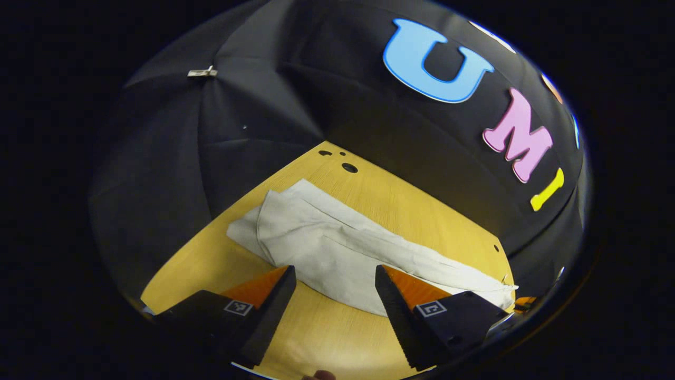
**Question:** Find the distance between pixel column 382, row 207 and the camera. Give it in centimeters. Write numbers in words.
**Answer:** forty-three centimetres

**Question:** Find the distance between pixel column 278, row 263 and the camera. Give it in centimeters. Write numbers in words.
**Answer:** twenty centimetres

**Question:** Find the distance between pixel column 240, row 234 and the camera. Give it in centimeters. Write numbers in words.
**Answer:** twenty-one centimetres

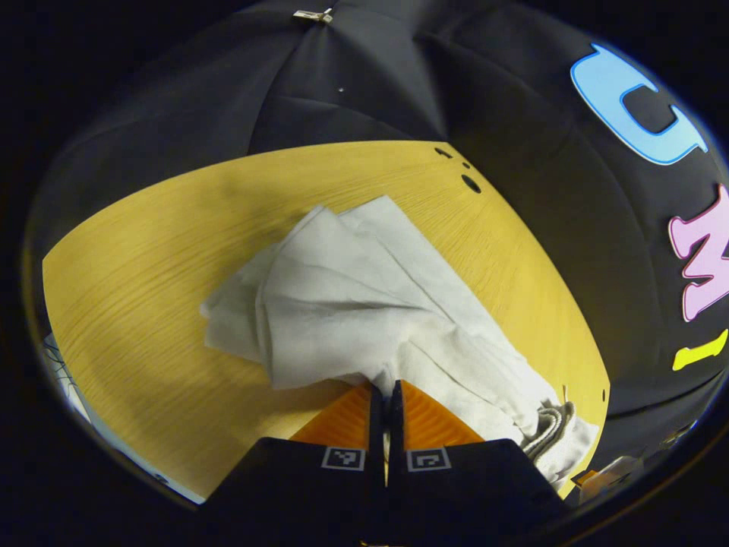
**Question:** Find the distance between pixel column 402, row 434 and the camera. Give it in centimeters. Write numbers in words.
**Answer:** eight centimetres

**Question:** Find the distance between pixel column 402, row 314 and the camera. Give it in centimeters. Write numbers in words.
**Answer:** seventeen centimetres

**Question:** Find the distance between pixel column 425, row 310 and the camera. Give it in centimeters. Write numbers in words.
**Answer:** eighteen centimetres

